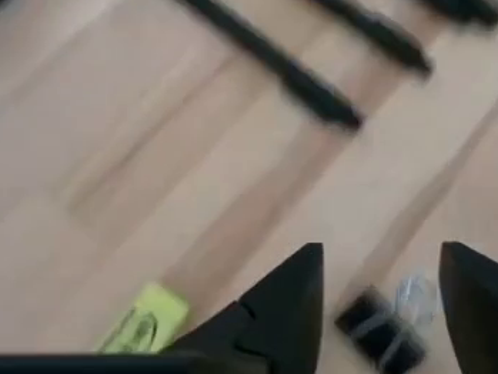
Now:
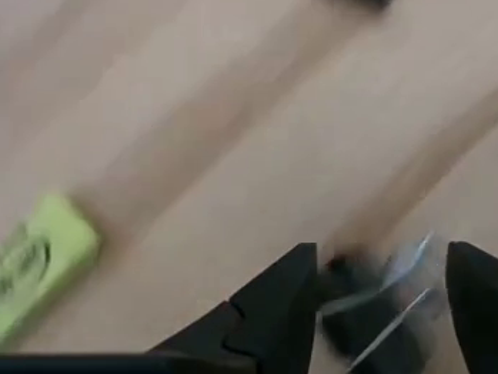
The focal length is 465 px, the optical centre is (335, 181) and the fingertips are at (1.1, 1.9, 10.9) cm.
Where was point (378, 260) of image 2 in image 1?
[381, 297]
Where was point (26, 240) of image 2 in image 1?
[137, 318]
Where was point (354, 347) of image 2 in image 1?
[380, 354]
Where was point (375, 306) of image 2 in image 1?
[388, 324]
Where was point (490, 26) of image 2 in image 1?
[428, 134]
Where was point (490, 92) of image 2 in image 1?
[432, 178]
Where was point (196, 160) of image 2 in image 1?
[246, 247]
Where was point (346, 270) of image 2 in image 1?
[361, 304]
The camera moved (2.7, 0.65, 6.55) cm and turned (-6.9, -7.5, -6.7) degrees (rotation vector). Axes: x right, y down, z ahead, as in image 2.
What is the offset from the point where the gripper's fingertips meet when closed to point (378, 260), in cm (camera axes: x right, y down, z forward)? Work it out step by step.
Same point in image 1: (381, 297)
Lens distortion: small
Without the rotation = (381, 297) rotated by (6.9, 7.5, 6.7) degrees = (431, 249)
Parallax in x = 431 - 378 = 53 px
Pixels from centre = 431 - 335 = 96 px
Depth = (focal length * move right - pixels from centre * move ahead) / parallax = (465 * 2.7 - 96 * 6.55) / 53 = (1255.5 - 628.8) / 53 = 626.7 / 53 = 11.8 cm
Right of the camera = (x - centre x) * depth / focal length = (378 - 335) * 11.8 / 465 = 1.1 cm
Down from the camera = (y - centre y) * depth / focal length = (260 - 181) * 11.8 / 465 = 2.0 cm
From the fingertips = (right, down, depth) - fingertips = (1.1, 2.0, 11.8) - (1.1, 1.9, 10.9) = (0.0, 0.1, 0.9) cm
Between the fingers? maybe
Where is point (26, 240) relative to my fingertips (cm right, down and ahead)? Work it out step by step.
Same point in image 1: (137, 318)
Lens distortion: small
Without the rotation = (137, 318) rotated by (6.9, 7.5, 6.7) degrees = (199, 235)
Parallax in x = 199 - 26 = 173 px
Pixels from centre = 199 - 335 = -136 px
Depth = (focal length * move right - pixels from centre * move ahead) / parallax = (465 * 2.7 - (-136) * 6.55) / 173 = (1255.5 - (-890.8)) / 173 = 2146.3 / 173 = 12.4 cm
Right of the camera ≈ -8.4 cm
Down from the camera ≈ 1.6 cm
From the fingertips = (right, down, depth) - fingertips = (-8.4, 1.6, 12.4) - (1.1, 1.9, 10.9) = (-9.5, -0.3, 1.5) cm
Between the fingers? no
